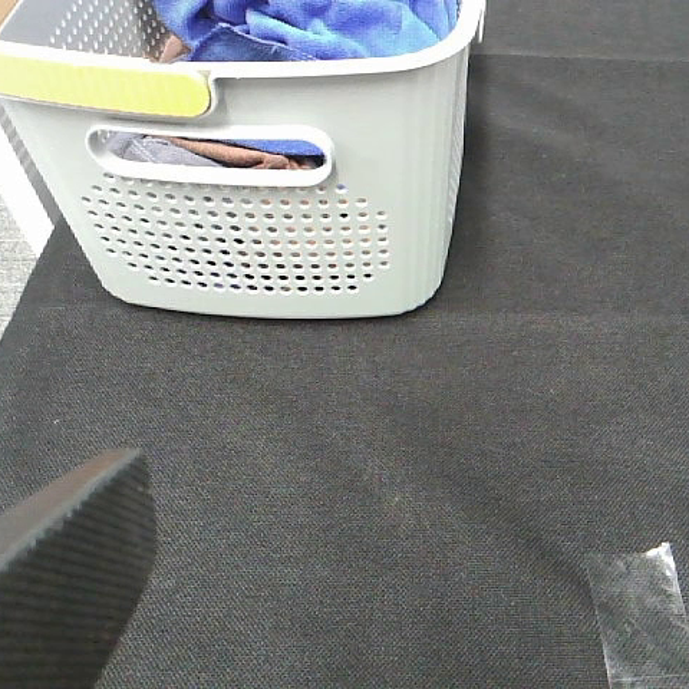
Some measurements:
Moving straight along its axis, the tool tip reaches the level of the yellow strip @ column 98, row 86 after 23.6 cm.
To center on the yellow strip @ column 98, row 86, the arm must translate left.
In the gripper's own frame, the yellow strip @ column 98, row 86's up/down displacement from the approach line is 5.4 cm up.
